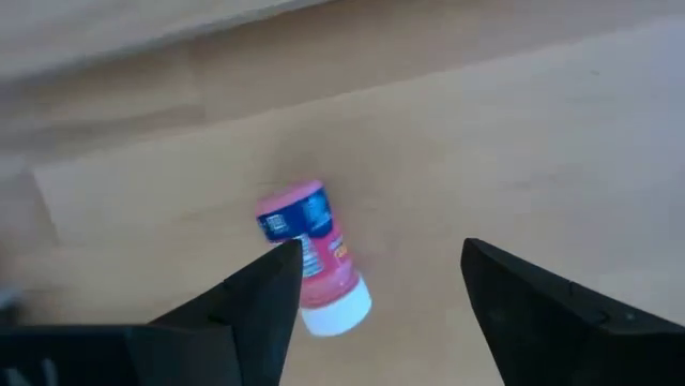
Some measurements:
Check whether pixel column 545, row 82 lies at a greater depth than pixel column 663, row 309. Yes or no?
No
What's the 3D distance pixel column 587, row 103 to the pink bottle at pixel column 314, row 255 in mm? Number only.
176
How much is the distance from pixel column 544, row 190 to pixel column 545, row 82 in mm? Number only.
62
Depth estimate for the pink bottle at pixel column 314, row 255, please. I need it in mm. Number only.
171
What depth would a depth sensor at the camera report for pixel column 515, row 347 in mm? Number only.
74
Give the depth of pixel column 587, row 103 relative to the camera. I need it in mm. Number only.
196
